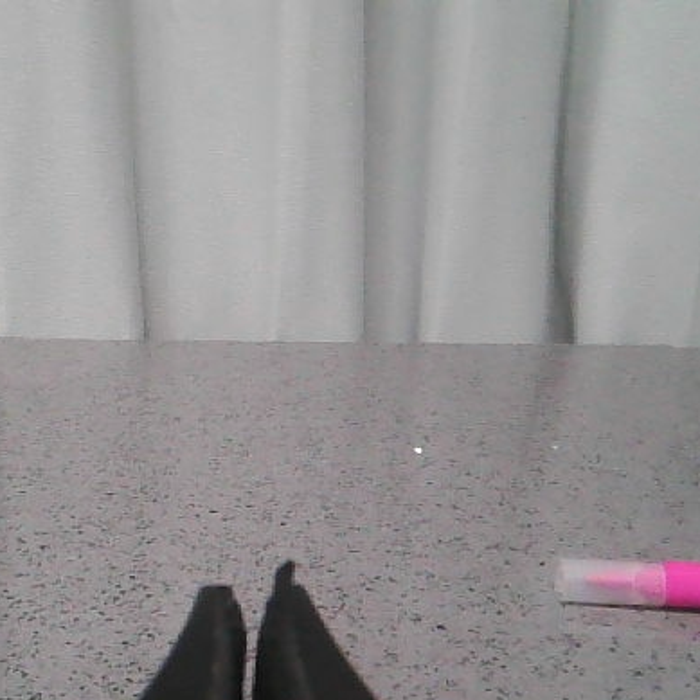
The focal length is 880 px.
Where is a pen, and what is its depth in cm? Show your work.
Position in the image: (695, 583)
Edges: (690, 610), (692, 561)
Span in the image = √((692 - 690)² + (610 - 561)²) = 49 px
Actual span ≈ 1.7 cm
Distance from the camera = focal length · actual span / span in the image = 880 · 1.7 / 49 = 30.5 cm
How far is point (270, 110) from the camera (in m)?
0.594
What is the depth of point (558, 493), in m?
0.409
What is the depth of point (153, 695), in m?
0.084
